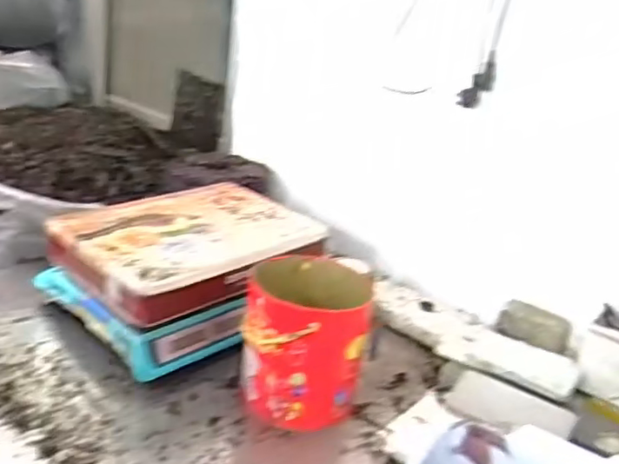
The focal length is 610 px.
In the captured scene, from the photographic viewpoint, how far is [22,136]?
1.245 meters

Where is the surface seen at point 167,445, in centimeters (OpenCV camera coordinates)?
(-17.8, 26.8, 76.7)

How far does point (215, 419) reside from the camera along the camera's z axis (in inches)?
32.19

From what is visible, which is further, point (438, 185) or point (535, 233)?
point (438, 185)

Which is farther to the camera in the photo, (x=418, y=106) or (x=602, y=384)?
(x=418, y=106)

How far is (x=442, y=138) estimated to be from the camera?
1050 mm

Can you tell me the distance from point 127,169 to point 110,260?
475 millimetres

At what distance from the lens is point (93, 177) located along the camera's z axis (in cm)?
122.5

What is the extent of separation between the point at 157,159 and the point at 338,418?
2.432 feet

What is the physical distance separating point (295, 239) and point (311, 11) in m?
0.490

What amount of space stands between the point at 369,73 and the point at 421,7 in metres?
0.164

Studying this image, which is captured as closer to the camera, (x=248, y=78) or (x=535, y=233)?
(x=535, y=233)

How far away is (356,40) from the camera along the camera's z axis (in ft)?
3.720

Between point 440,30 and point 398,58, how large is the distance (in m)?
0.099

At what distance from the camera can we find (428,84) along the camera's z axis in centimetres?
103.2

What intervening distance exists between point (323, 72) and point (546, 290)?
22.89 inches

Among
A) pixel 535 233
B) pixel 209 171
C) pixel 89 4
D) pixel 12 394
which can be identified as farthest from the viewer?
pixel 89 4

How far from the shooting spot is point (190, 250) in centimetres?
88.6

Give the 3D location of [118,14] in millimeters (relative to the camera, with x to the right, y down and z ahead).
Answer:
(-522, -595, 1669)

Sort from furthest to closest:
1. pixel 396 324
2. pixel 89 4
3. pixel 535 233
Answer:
1. pixel 89 4
2. pixel 396 324
3. pixel 535 233

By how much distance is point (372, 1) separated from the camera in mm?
1076

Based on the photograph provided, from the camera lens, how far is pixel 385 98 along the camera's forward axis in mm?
1119

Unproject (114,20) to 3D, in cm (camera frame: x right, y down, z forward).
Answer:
(-53.7, -58.2, 168.0)
